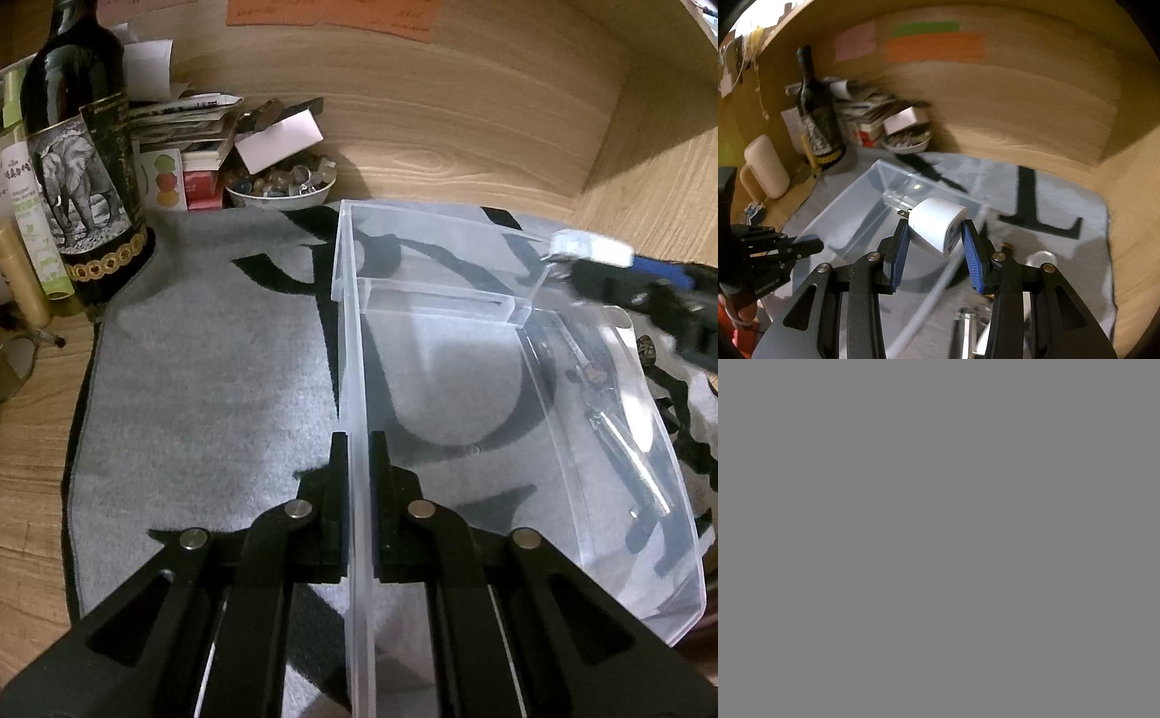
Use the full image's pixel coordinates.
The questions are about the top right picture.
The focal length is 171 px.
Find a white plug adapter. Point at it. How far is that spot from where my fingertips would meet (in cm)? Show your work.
Where the fingertips would meet: at (936, 230), depth ≈ 12.9 cm
White plug adapter: at (936, 224), depth ≈ 10.5 cm
Forward = object depth - fingertip depth = 10.5 - 12.9 = -2.4 cm
Right of the fingertips ≈ 0.0 cm
Down from the fingertips ≈ -1.1 cm
Straight-line distance = √(forward² + right² + down²) = √((-2.4)² + 0.0² + (-1.1)²) = 2.6 cm
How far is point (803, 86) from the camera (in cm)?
19.9
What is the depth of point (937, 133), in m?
0.393
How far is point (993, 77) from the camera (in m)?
0.267
